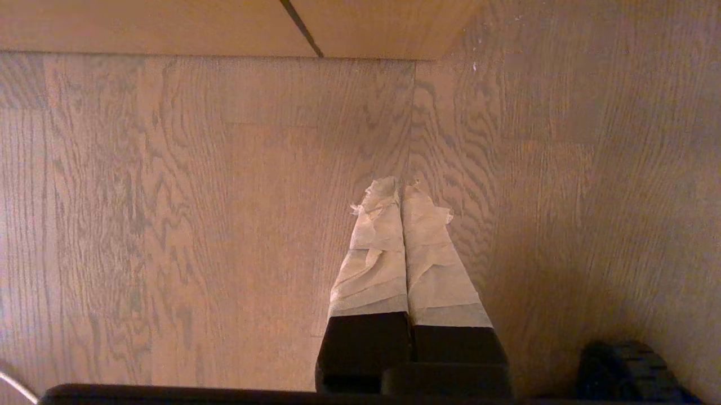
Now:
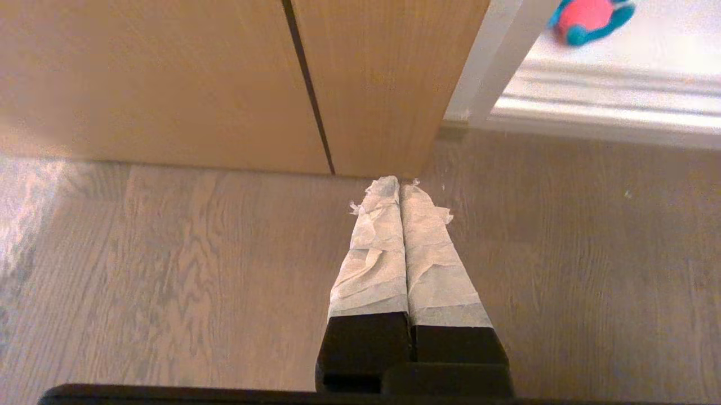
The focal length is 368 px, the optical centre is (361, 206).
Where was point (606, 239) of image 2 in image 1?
[686, 134]
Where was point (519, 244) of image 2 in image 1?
[569, 144]
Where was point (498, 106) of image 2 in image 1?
out of view
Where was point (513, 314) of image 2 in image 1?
[549, 230]
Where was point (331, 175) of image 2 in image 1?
[317, 59]
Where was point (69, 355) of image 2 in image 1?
[53, 287]
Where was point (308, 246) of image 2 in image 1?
[297, 157]
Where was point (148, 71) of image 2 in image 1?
out of view
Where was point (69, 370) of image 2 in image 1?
[59, 303]
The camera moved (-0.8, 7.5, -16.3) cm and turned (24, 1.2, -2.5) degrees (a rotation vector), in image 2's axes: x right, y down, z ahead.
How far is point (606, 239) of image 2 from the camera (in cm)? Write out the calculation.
In image 1: (686, 134)
Lens distortion: small
With the camera's turn undone = (686, 134) rotated by (-24, -1.2, 2.5) degrees = (677, 305)
Shift in x = 677 - 606 = 71 px
Pixels from centre = 677 - 361 = 316 px
Depth = (focal length · move right - pixels from centre · move ahead) / shift = (368 · (-0.8) - 316 · (-16.3)) / 71 = (-294.4 - (-5150.8)) / 71 = 4856.4 / 71 = 68.4 cm
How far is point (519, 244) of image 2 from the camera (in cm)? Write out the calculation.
In image 1: (569, 144)
Lens distortion: small
With the camera's turn undone = (569, 144) rotated by (-24, -1.2, 2.5) degrees = (563, 310)
Shift in y = 310 - 244 = 66 px
Pixels from centre = 310 - 206 = 104 px
Depth = (focal length · move down - pixels from centre · move ahead) / shift = (368 · 7.5 - 104 · (-16.3)) / 66 = (2760 - (-1695.2)) / 66 = 4455.2 / 66 = 67.5 cm
